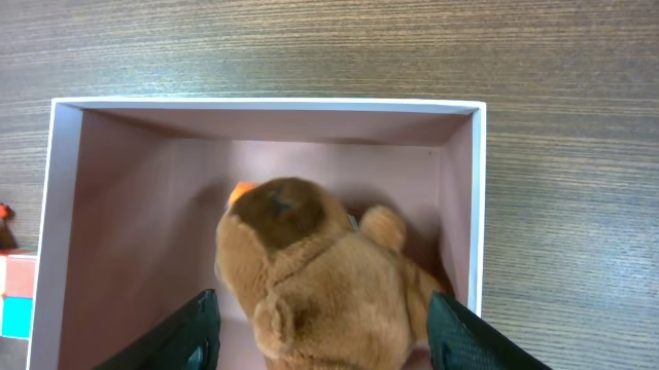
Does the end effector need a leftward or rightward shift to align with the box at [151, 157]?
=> Left, I think.
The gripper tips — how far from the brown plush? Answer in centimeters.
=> My estimate: 3.0 centimetres.
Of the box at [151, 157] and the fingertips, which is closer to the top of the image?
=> The box at [151, 157] is nearer the top of the image than the fingertips.
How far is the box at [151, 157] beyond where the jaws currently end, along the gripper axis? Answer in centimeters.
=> 13.4 centimetres.
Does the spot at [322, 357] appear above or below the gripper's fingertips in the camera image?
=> The spot at [322, 357] appears below the gripper's fingertips in the camera image.
